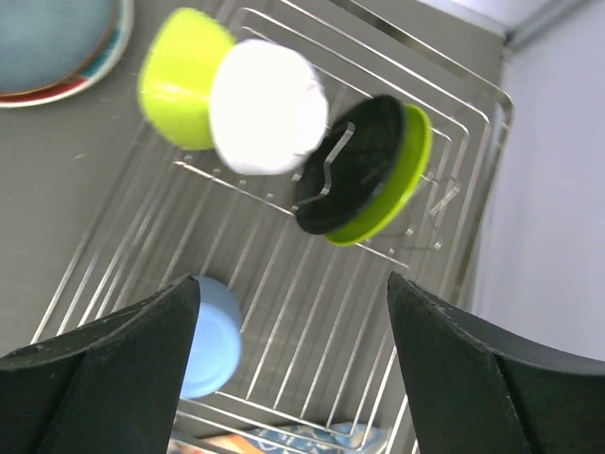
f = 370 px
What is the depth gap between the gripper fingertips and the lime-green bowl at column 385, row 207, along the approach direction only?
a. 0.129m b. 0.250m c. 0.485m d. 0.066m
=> a
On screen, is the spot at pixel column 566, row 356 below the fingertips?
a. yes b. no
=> a
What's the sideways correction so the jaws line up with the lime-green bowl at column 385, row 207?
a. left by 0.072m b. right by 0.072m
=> b
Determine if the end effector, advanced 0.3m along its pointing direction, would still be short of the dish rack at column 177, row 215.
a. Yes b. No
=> b
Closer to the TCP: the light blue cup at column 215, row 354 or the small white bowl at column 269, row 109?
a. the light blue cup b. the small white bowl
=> a
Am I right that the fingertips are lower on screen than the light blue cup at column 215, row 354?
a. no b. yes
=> a
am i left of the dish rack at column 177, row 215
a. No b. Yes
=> a
